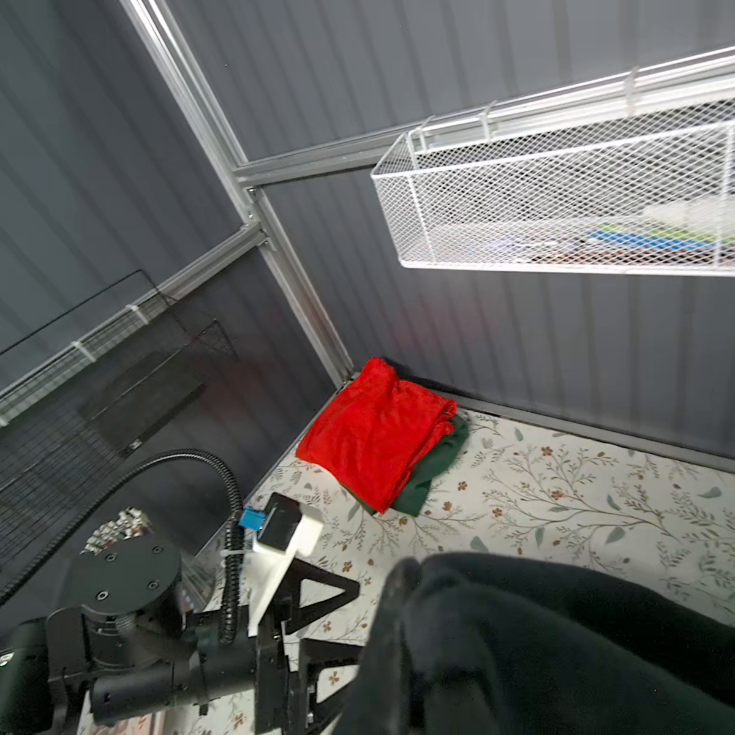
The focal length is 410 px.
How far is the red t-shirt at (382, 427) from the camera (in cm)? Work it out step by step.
Actual size ≈ 22.0 cm
Endpoints: (343, 485), (414, 383)
Size in the image = √((414 - 343)² + (485 - 383)²) = 124 px
Depth = focal length × actual size / size in the image = 410 × 22.0 / 124 = 72.7 cm
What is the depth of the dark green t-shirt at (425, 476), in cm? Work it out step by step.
Actual size ≈ 17.9 cm
Endpoints: (402, 513), (463, 419)
Size in the image = √((463 - 402)² + (513 - 419)²) = 112 px
Depth = focal length × actual size / size in the image = 410 × 17.9 / 112 = 65.5 cm
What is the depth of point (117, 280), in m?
0.650
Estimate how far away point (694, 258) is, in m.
0.330
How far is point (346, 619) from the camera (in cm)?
57.5
